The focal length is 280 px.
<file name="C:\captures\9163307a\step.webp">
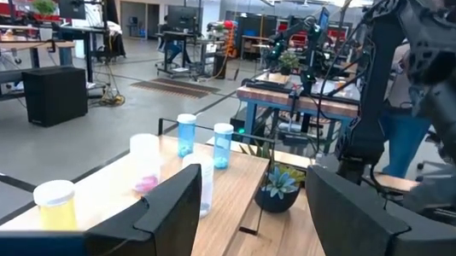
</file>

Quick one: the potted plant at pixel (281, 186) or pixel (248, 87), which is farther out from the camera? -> Pixel (248, 87)
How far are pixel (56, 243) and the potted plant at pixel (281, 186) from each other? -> 0.50 m
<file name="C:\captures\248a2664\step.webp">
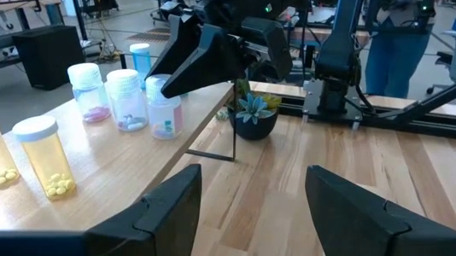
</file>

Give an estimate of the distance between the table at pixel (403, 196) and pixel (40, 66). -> 3.43 m
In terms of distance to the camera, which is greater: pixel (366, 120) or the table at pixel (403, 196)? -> Pixel (366, 120)
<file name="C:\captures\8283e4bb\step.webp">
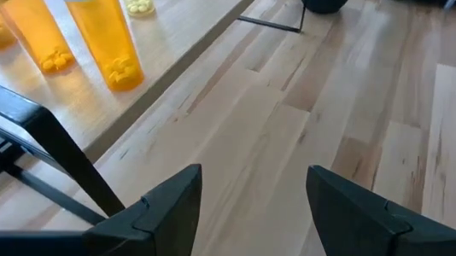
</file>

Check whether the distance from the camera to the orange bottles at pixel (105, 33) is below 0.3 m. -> Yes
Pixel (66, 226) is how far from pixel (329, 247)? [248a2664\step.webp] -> 0.19 m
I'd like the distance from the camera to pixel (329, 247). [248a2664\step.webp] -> 0.09 m
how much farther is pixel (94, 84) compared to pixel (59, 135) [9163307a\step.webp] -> 1.24 m
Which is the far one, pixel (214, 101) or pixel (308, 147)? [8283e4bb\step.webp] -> Pixel (214, 101)
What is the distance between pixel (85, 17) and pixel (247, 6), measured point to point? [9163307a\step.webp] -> 2.52 m
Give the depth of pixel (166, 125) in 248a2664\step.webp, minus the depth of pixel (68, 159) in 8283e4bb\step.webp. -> 0.17 m
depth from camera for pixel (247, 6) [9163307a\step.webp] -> 4.73 m
